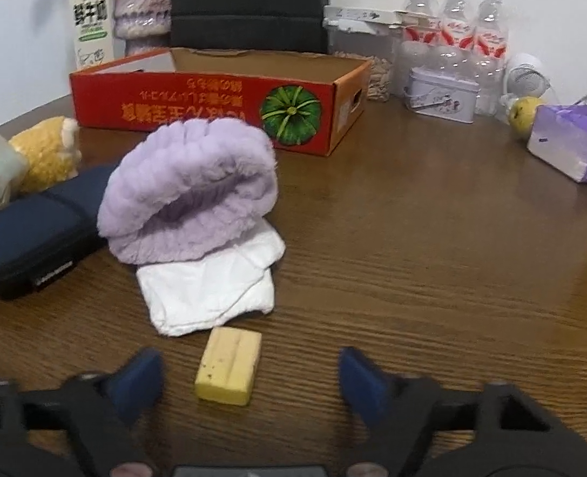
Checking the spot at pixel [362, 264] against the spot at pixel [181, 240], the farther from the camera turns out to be the spot at pixel [362, 264].
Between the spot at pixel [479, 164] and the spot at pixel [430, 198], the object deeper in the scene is the spot at pixel [479, 164].
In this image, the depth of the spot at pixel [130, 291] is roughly 20 cm.
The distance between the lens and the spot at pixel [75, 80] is 40 cm.
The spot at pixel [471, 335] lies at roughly 19 cm from the camera.
